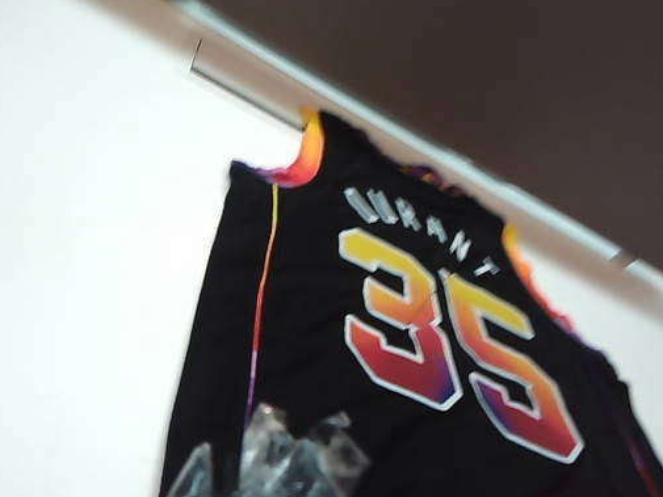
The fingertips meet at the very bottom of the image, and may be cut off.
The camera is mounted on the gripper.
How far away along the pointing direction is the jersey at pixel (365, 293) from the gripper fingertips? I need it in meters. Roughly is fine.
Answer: 0.33 m from the fingertips.
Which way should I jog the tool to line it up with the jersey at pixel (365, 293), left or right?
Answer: My answer: right.
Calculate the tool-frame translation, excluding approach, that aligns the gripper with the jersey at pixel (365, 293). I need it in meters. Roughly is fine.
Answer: It's 0.08 m to the right and 0.18 m down.
